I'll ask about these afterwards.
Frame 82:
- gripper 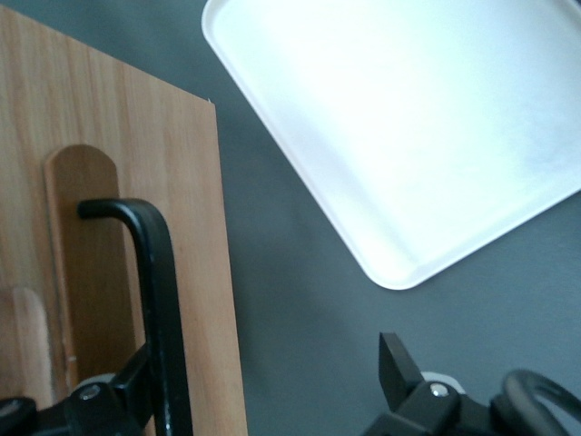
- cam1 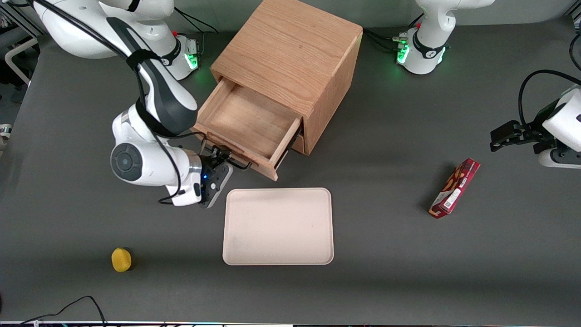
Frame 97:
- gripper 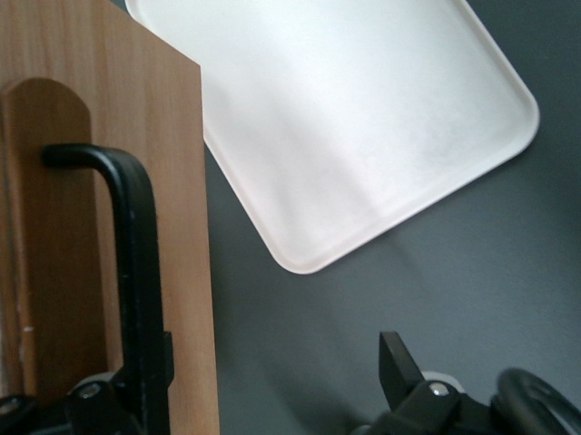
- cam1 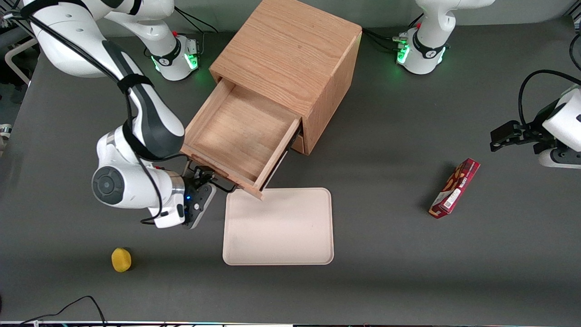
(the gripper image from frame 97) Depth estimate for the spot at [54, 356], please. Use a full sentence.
The distance between the lens and the spot at [54, 356] is 11.9 cm.
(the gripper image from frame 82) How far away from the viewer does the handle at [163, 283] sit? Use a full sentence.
The handle at [163, 283] sits 11.7 cm from the camera.
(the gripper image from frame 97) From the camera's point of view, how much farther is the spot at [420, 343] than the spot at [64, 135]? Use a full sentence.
Seen from the camera, the spot at [420, 343] lies further off than the spot at [64, 135] by about 21.6 cm.
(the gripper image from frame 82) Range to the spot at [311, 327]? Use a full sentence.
Looking through the camera, the spot at [311, 327] is about 39.7 cm away.
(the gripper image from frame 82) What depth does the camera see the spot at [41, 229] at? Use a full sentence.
The z-distance from the camera to the spot at [41, 229] is 12.4 cm.
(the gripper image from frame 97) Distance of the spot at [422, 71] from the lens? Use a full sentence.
The image puts the spot at [422, 71] at a depth of 32.8 cm.
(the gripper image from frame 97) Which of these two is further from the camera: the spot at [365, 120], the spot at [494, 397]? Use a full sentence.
As for the spot at [365, 120] and the spot at [494, 397], the farther away is the spot at [365, 120].
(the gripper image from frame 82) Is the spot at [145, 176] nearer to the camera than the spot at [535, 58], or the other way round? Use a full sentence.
Of the two, the spot at [535, 58] and the spot at [145, 176], the one nearest the camera is the spot at [145, 176].
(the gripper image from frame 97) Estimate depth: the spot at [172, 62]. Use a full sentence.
Relative to the camera, the spot at [172, 62] sits at a depth of 20.0 cm.
